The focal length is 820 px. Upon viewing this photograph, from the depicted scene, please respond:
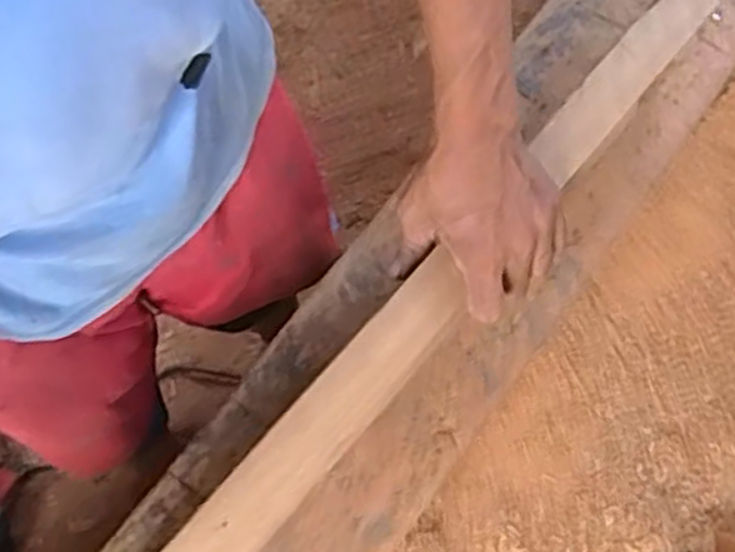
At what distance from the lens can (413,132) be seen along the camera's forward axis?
1383 millimetres

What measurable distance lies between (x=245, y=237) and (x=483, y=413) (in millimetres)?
278

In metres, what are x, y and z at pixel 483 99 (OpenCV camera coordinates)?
(0.072, -0.109, 0.508)

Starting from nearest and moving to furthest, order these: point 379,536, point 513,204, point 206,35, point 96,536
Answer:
point 206,35 → point 513,204 → point 379,536 → point 96,536

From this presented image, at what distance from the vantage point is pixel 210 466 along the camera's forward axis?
0.620m

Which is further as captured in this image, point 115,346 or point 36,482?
point 36,482

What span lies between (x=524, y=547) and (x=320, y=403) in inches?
13.27

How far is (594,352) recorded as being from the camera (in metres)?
0.758

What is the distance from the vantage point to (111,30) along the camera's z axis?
34.2cm

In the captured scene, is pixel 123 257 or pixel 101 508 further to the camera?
pixel 101 508

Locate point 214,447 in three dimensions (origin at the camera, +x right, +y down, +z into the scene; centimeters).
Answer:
(-11.6, 13.2, 62.4)

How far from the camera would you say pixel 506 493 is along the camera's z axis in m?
0.769

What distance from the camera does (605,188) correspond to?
67.8 centimetres

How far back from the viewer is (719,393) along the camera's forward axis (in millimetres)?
737

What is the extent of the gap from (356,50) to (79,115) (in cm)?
115.6

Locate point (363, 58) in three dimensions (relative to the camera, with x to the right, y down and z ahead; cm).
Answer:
(-0.6, -38.1, 145.9)

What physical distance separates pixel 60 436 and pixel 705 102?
2.086 feet

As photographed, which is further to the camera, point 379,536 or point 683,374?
point 683,374

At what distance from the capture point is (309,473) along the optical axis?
52.2cm

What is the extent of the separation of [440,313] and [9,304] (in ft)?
0.936

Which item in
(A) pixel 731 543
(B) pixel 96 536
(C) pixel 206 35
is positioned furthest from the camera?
(B) pixel 96 536

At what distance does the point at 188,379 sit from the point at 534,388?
25.44 inches

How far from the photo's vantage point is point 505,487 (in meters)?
0.770
